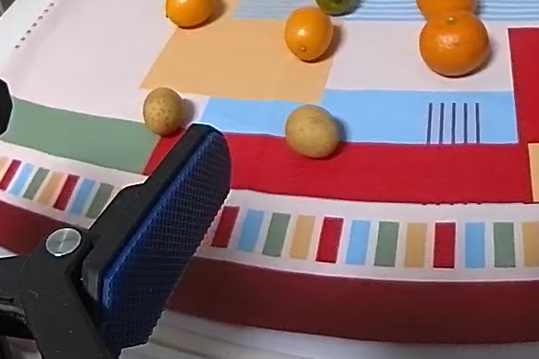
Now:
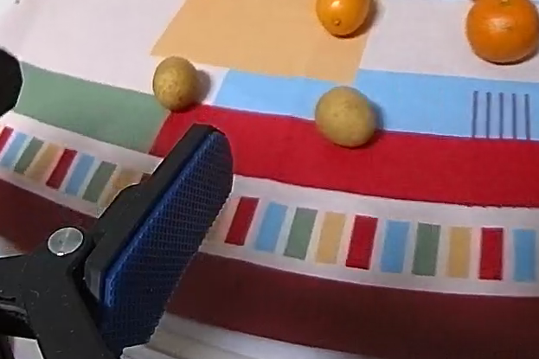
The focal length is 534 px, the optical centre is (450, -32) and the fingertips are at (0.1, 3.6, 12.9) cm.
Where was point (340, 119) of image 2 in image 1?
[306, 133]
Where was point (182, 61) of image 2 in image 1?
[169, 91]
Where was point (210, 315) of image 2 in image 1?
[201, 310]
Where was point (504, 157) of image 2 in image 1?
[457, 159]
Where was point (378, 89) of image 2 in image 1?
[342, 106]
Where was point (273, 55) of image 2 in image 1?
[247, 81]
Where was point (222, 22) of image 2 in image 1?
[202, 54]
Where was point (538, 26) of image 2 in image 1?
[486, 40]
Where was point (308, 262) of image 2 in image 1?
[283, 259]
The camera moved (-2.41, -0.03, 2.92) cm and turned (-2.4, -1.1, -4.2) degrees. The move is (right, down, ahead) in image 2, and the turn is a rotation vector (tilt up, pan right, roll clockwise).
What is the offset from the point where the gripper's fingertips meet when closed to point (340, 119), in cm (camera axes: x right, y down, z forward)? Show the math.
In image 1: (306, 133)
Lens distortion: too large to triangulate
Depth ≈ 22.9 cm
Right of the camera ≈ -4.9 cm
Down from the camera ≈ 6.7 cm
From the fingertips = (right, down, depth) − fingertips = (-4.9, 6.7, 22.9) − (0.1, 3.6, 12.9) = (-5.0, 3.1, 10.0) cm
Between the fingers? no
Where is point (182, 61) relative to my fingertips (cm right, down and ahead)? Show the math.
In image 1: (169, 91)
Lens distortion: too large to triangulate
Depth ≈ 24.7 cm
Right of the camera ≈ -13.8 cm
Down from the camera ≈ 4.8 cm
From the fingertips = (right, down, depth) − fingertips = (-13.8, 4.8, 24.7) − (0.1, 3.6, 12.9) = (-13.9, 1.2, 11.8) cm
Between the fingers? no
